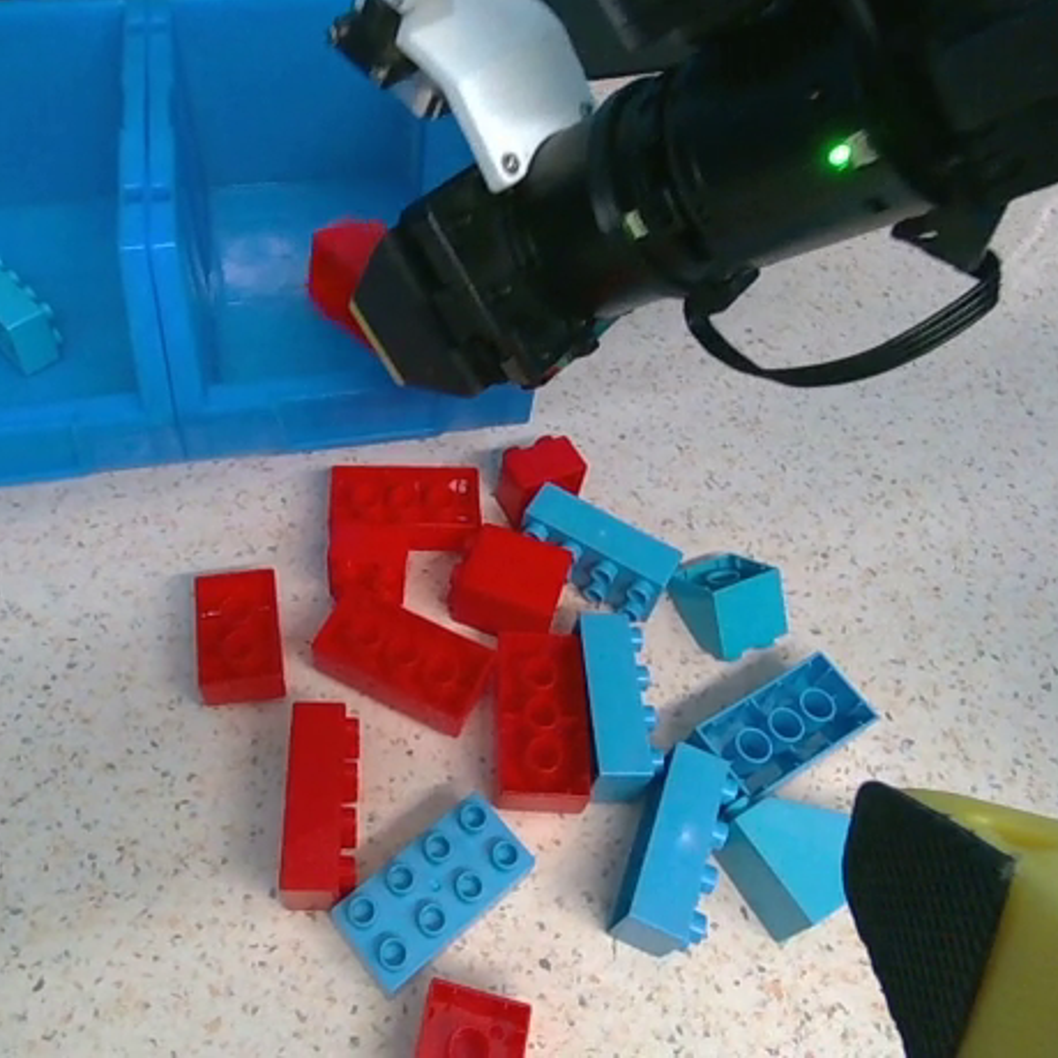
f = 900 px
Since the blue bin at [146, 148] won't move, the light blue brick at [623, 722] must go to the left in the image to meet it.
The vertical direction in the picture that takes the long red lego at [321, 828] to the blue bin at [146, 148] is up.
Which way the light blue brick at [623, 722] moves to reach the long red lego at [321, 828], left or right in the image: left.
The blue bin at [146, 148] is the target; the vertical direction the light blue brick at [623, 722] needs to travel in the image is up.
